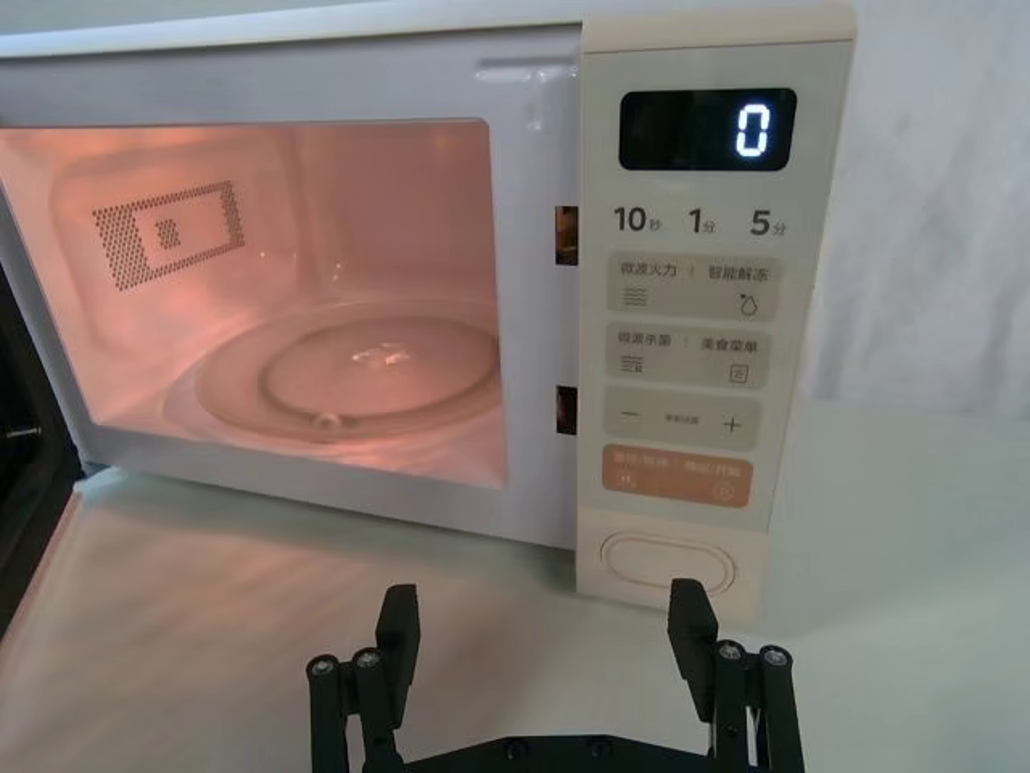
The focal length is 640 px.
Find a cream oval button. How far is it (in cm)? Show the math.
Position in the image: (641, 559)
Edge pixels: (600, 553), (734, 572)
Span in pixels = √((734 − 600)² + (572 − 553)²) = 135 px
True span ≈ 5.7 cm
Distance from the camera = focal length × true span / span in pixels = 640 × 5.7 / 135 = 27.0 cm
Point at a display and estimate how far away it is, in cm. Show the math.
Position in the image: (728, 129)
Edge pixels: (620, 130), (792, 130)
Span in pixels = 792 − 620 = 172 px
True span ≈ 5.2 cm
Distance from the camera = focal length × true span / span in pixels = 640 × 5.2 / 172 = 19.3 cm
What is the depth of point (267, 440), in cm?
35.4
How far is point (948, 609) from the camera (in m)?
0.303
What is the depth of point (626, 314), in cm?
23.3
